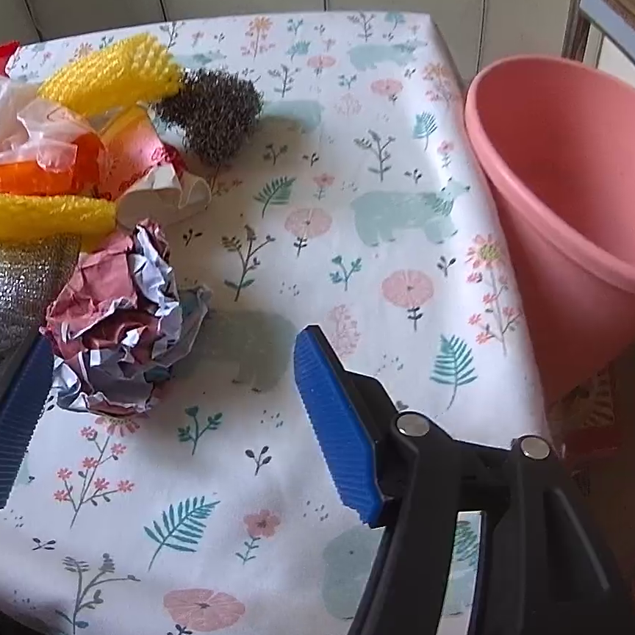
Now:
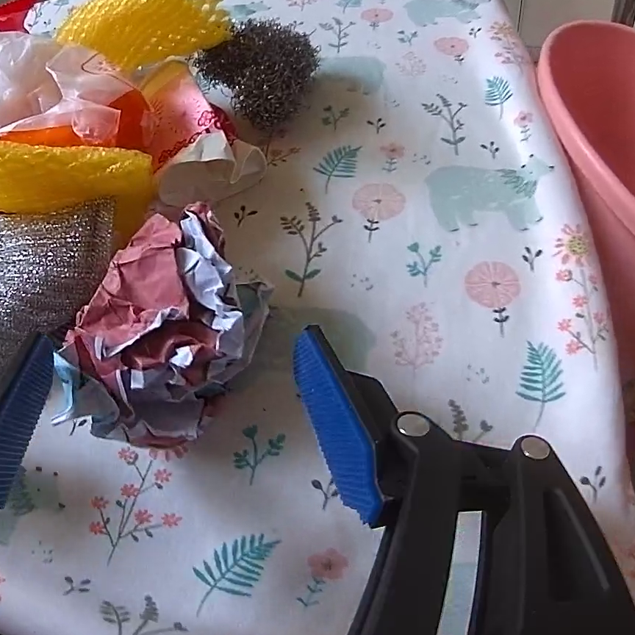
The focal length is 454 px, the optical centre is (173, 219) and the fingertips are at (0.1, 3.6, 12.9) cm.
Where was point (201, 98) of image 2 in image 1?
[156, 138]
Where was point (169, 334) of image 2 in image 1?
[121, 320]
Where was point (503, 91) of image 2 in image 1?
[429, 125]
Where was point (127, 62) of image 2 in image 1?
[89, 112]
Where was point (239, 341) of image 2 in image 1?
[177, 326]
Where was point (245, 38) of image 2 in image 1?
[196, 86]
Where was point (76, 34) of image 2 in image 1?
[48, 94]
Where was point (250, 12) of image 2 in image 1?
[206, 61]
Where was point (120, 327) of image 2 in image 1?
[82, 316]
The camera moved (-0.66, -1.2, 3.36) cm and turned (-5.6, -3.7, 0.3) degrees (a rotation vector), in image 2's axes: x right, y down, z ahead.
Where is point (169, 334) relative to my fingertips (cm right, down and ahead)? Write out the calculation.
Match in image 1: (121, 320)
Lens distortion: small
With the camera's turn undone = (121, 320) rotated by (5.6, 3.7, -0.3) degrees = (152, 274)
Parallax in y = 274 − 334 = -60 px
Pixels from centre = 274 − 219 = 55 px
Depth = (focal length × move down − pixels from centre × move ahead) ÷ parallax = (454 × (-1.2) − 55 × 3.36) ÷ (-60) = (-544.8 − 184.8) ÷ (-60) = -729.6 ÷ (-60) = 12.2 cm
Right of the camera = (x − centre x) × depth ÷ focal length = (169 − 173) × 12.2 ÷ 454 = -0.1 cm
Down from the camera = (y − centre y) × depth ÷ focal length = (334 − 219) × 12.2 ÷ 454 = 3.1 cm
From the fingertips = (right, down, depth) − fingertips = (-0.1, 3.1, 12.2) − (0.1, 3.6, 12.9) = (-0.2, -0.5, -0.7) cm
Is that point where the fingertips would close? yes
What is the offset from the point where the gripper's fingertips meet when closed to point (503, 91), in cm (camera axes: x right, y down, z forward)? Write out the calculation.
Match in image 1: (429, 125)
Lens distortion: too large to triangulate
Depth by eye ≈ 18.8 cm
Right of the camera ≈ 17.6 cm
Down from the camera ≈ -6.9 cm
From the fingertips = (right, down, depth) − fingertips = (17.6, -6.9, 18.8) − (0.1, 3.6, 12.9) = (17.5, -10.5, 5.9) cm
Is that point where the fingertips would close? no
